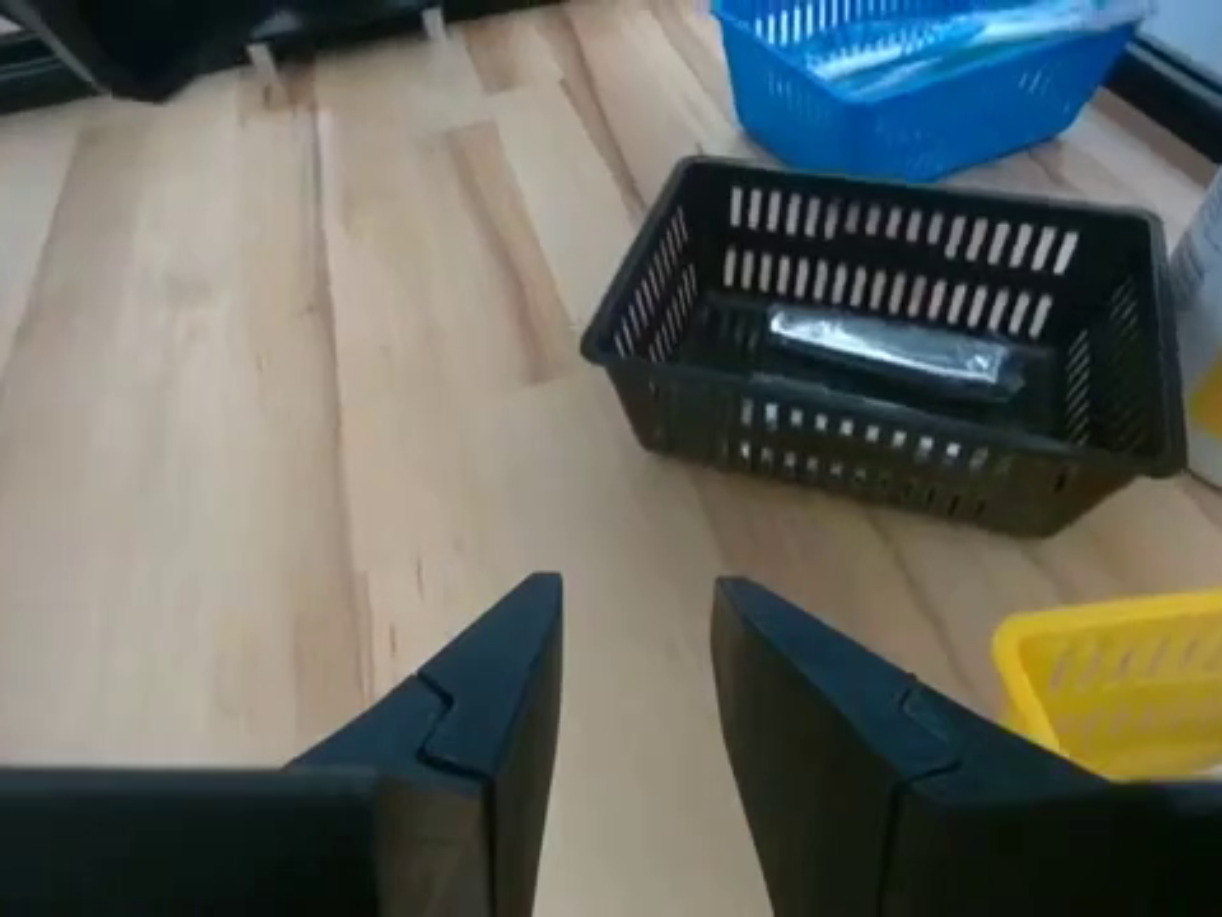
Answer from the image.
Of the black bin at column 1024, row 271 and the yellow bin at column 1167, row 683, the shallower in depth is the yellow bin.
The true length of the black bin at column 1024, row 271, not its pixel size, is 0.156 m.
